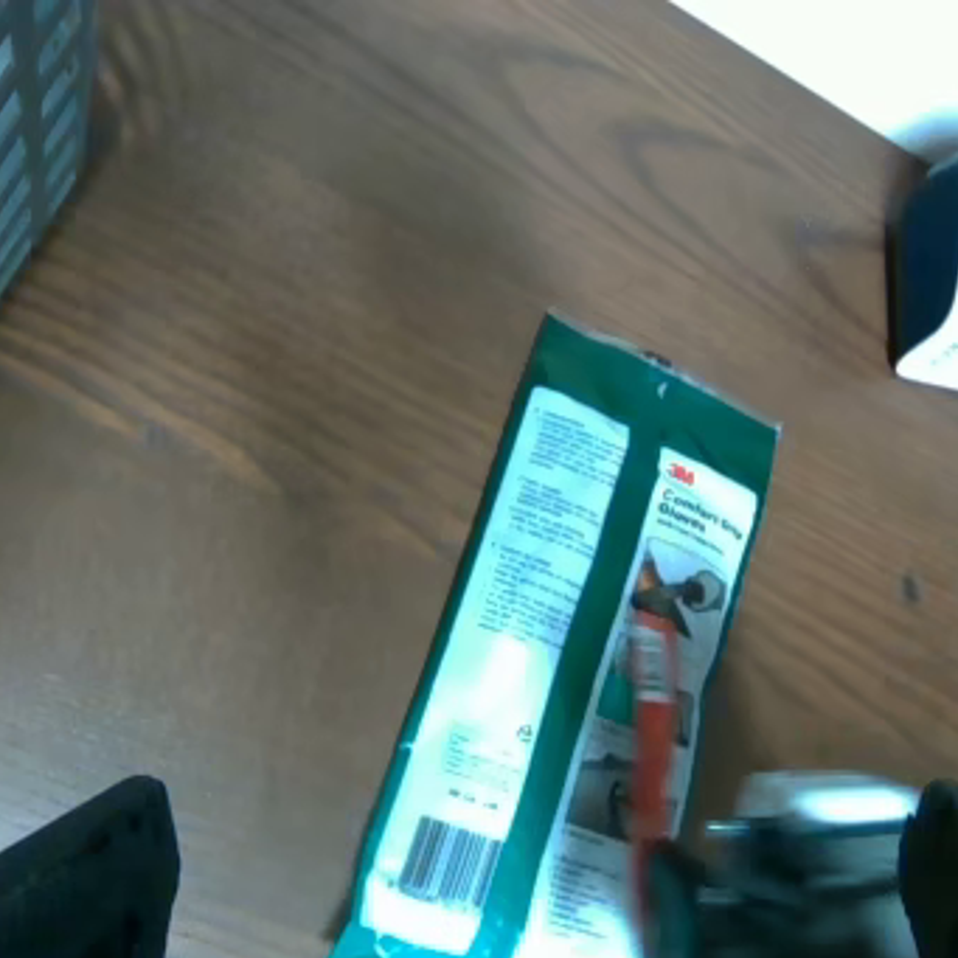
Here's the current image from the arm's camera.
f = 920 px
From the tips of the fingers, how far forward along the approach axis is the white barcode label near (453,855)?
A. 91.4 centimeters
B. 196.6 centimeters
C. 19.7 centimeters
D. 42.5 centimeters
C. 19.7 centimeters
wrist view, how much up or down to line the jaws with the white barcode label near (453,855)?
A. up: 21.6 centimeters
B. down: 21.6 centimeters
B. down: 21.6 centimeters
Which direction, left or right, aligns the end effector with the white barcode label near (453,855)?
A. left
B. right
A. left
